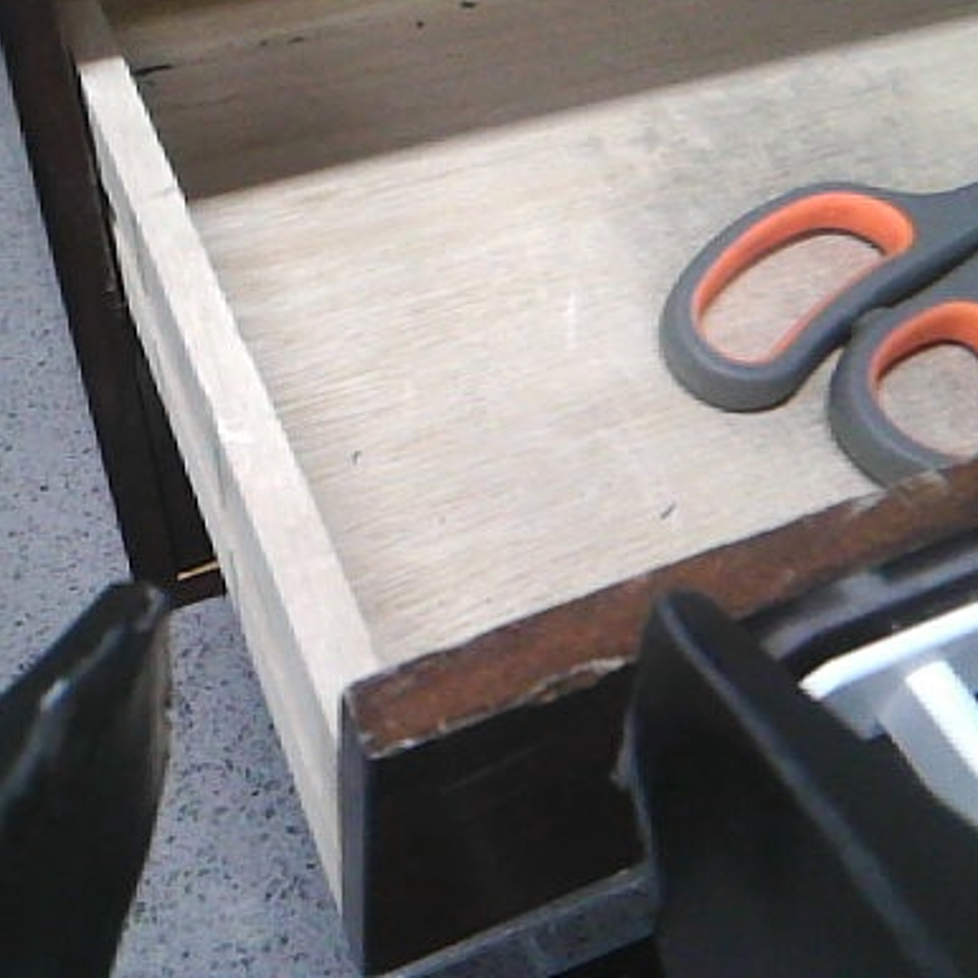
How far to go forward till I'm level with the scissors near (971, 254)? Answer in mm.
180 mm

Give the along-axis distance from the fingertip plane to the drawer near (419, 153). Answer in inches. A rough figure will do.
9 in

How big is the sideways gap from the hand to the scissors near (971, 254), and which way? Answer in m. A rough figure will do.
right 0.13 m

